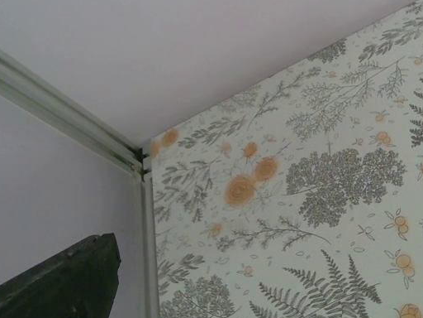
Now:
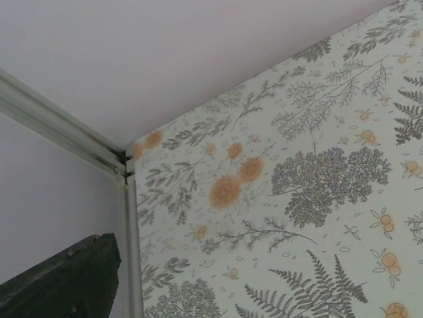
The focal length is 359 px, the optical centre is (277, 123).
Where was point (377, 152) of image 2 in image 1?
[392, 154]
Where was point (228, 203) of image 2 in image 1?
[243, 201]
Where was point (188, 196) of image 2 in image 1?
[204, 194]
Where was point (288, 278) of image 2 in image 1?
[302, 277]
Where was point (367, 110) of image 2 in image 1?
[382, 111]
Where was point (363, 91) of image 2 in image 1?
[379, 92]
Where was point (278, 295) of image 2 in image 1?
[292, 293]
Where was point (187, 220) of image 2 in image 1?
[203, 218]
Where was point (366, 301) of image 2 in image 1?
[380, 301]
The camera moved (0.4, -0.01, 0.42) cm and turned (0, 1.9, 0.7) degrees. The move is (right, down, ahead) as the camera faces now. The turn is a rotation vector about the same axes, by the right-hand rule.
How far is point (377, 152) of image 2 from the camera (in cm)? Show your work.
Match in image 1: (392, 154)
Lens distortion: small
With the camera's turn undone = (392, 154) rotated by (0, -1.9, -0.7) degrees = (379, 152)
Shift in x = 379 - 377 = 2 px, too small to triangulate
Estimated depth ≈ 37.7 cm
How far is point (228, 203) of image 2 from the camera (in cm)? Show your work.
Match in image 1: (243, 201)
Lens distortion: small
With the camera's turn undone = (243, 201) rotated by (0, -1.9, -0.7) degrees = (232, 202)
Shift in x = 232 - 228 = 4 px, too small to triangulate
Estimated depth ≈ 41.2 cm
